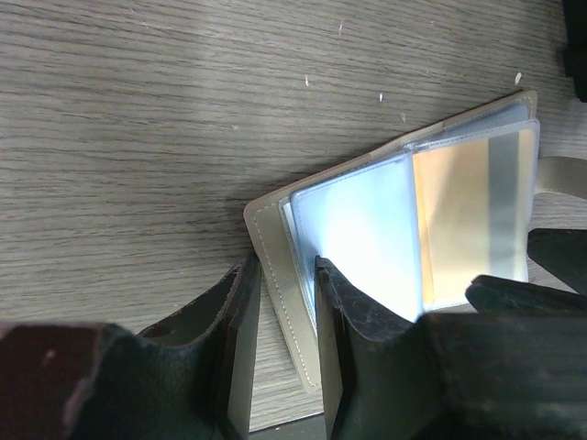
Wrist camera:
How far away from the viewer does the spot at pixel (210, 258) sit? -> 14.4 cm
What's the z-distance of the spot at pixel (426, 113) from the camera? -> 16.1 cm
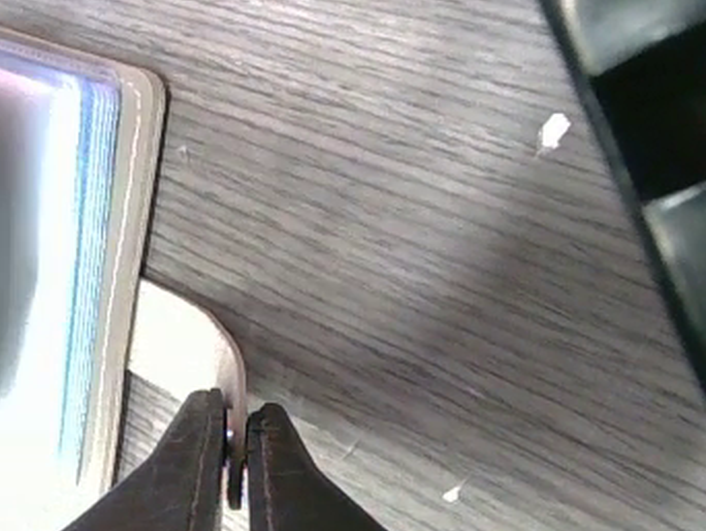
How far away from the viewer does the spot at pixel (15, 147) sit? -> 16.1 cm
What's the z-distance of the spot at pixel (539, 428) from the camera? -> 12.9 cm
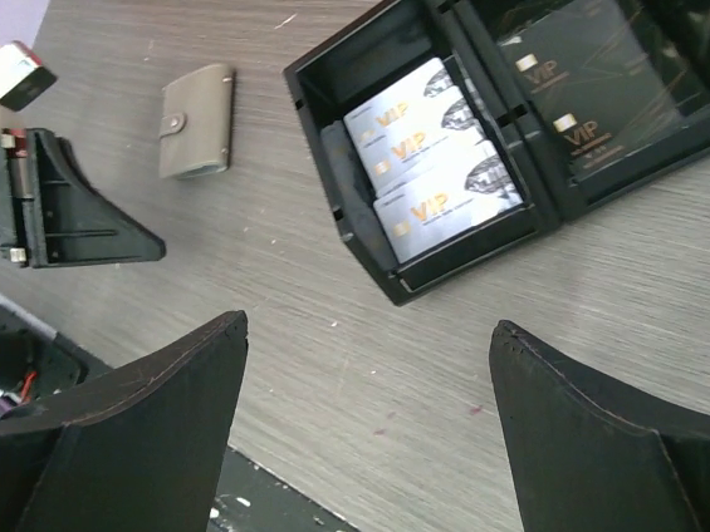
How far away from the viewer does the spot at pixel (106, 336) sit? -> 50.1 cm
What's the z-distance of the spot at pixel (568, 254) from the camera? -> 31.1 cm
